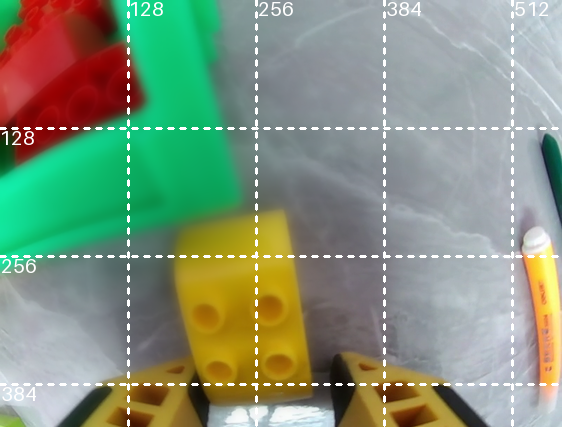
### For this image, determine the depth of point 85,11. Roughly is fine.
7 centimetres

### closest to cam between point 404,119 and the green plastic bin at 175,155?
the green plastic bin at 175,155

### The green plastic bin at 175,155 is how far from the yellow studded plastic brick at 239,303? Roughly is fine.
4 centimetres

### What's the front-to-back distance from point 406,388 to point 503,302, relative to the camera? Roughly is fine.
3 centimetres

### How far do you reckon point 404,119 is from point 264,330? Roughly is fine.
8 centimetres

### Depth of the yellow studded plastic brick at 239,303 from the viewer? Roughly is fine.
7 centimetres

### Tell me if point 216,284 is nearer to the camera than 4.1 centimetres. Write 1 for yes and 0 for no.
0

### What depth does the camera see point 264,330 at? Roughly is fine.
7 centimetres

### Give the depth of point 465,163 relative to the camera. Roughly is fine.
9 centimetres

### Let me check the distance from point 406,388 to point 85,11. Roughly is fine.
17 centimetres

